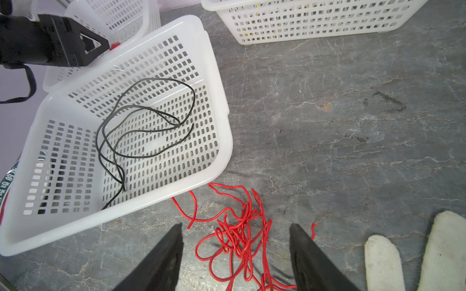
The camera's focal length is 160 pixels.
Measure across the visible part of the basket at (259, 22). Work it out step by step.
Actual size ~ 27.9 cm
Edges: (224, 22), (404, 22)
Size in pixels = 404 - 224 = 180 px
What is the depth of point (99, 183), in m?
0.332
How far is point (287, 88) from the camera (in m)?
0.288
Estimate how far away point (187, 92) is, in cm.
34.9
